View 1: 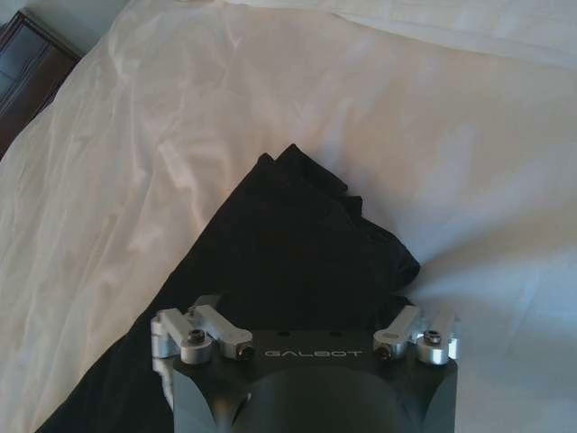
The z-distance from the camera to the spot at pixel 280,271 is 0.24 meters.
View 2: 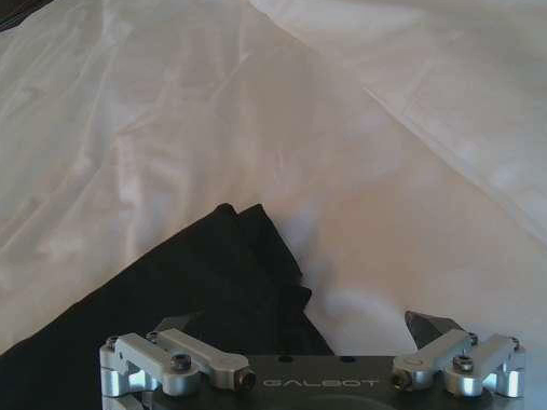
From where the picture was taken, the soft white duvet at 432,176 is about 0.26 meters away.
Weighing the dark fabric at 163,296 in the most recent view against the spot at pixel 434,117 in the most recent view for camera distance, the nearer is the spot at pixel 434,117 in the most recent view.
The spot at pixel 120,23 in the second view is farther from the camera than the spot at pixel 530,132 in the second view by 0.57 meters.
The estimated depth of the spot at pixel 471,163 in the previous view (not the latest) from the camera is 0.20 meters.
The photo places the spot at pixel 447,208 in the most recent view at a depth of 0.24 meters.
